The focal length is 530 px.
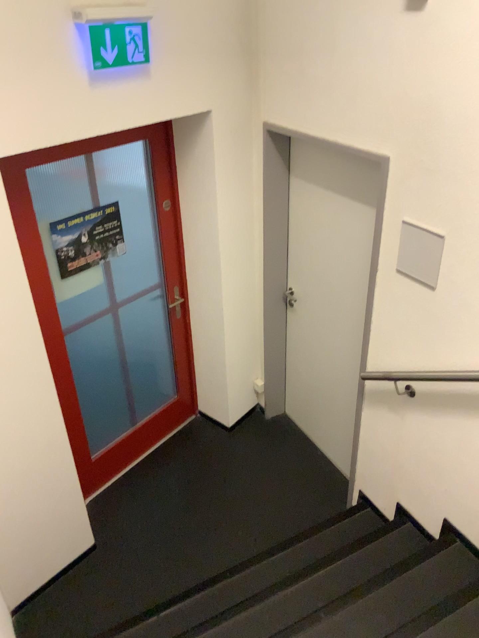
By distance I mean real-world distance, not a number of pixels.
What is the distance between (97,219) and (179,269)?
2.17ft

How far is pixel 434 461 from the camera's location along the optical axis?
229cm

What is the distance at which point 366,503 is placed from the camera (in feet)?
9.45

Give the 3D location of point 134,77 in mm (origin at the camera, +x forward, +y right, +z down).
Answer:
(2211, -433, -980)

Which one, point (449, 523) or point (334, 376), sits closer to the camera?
point (449, 523)

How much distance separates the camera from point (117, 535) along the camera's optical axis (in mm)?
2973

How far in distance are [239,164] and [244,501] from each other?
1.95 meters

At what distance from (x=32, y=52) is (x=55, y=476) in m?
1.83

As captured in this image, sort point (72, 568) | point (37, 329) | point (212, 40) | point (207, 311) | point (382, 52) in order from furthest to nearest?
point (207, 311), point (72, 568), point (212, 40), point (37, 329), point (382, 52)

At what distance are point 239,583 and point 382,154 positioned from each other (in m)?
2.04

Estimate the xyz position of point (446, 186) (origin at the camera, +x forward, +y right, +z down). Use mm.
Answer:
(1849, 726, -437)

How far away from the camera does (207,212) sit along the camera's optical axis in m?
2.94

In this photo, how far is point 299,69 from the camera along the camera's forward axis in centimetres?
243

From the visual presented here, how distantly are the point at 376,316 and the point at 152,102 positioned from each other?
4.51 feet

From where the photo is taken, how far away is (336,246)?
2.78 metres

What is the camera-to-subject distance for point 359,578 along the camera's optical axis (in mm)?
2275

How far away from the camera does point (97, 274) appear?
289 cm

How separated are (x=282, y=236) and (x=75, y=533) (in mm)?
1984

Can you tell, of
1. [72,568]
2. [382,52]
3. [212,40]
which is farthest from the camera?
[72,568]

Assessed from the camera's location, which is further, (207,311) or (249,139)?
(207,311)

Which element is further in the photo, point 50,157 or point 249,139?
point 249,139

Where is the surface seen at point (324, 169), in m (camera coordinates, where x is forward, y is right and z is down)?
(2.70, 0.44, -0.73)

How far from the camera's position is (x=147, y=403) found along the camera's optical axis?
3498 mm
